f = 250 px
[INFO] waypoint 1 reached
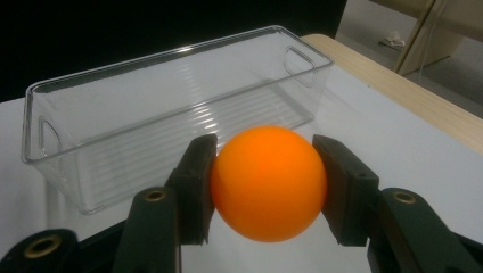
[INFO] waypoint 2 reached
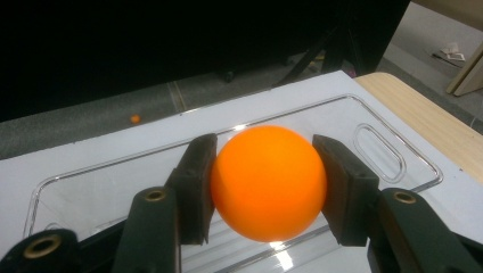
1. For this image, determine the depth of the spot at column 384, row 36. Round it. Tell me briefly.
About 113 centimeters from the camera.
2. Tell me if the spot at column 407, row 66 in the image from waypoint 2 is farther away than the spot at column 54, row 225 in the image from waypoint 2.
Yes.
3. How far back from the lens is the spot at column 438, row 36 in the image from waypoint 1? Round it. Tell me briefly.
Depth: 152 centimeters.
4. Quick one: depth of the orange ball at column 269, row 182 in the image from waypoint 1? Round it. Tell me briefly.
Close to 6 centimeters.
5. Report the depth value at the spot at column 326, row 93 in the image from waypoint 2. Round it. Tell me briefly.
34 centimeters or so.
